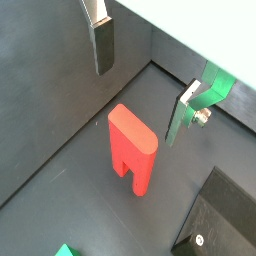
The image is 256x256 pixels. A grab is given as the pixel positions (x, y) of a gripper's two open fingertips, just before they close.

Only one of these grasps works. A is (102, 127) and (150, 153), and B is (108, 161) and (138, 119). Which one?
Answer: B

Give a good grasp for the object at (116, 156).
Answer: [[103, 127], [161, 175]]

